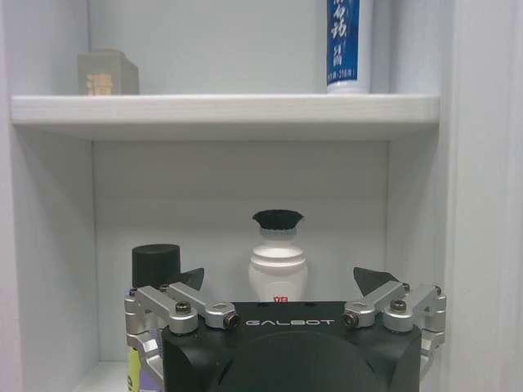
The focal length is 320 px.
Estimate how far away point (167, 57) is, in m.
0.276
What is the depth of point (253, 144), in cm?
28.9
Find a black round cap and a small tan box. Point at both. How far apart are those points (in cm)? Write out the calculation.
Black round cap: pixel (154, 273), depth ≈ 22.6 cm
Small tan box: pixel (107, 74), depth ≈ 22.0 cm
Gap in the image plane ≈ 14.2 cm
Depth gap = 22.6 - 22.0 = 0.6 cm
Total distance = √(gap in the image plane² + depth gap²) = √(14.2² + 0.6²) = 14.2 cm
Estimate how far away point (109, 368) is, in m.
0.295
